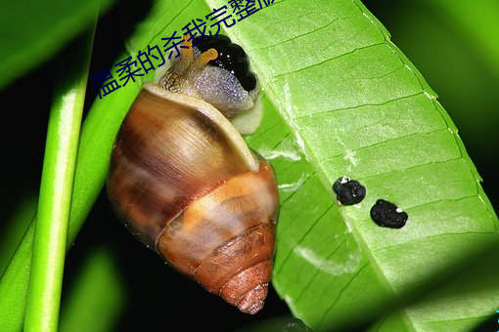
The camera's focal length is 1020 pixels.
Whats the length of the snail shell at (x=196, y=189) ~2.9 cm
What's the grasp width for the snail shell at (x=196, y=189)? ~1.7 cm
